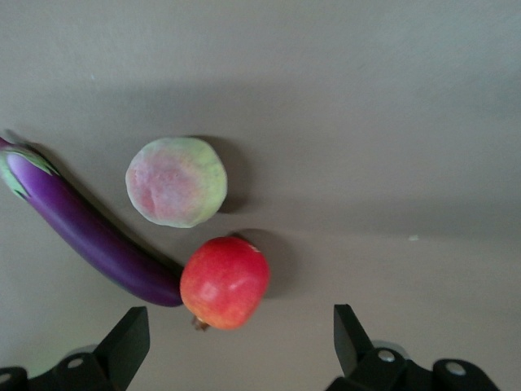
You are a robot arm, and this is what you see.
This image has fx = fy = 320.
Prompt: Between the red fruit at (225, 281) and the purple eggplant at (89, 236), which lies closer to the gripper fingers?
Response: red fruit

Prompt: TCP to the tan-green fruit at (176, 182), side/vertical/depth components in cm? Leave out the unit. Positive means right and down and forward.
Response: -5, -6, 7

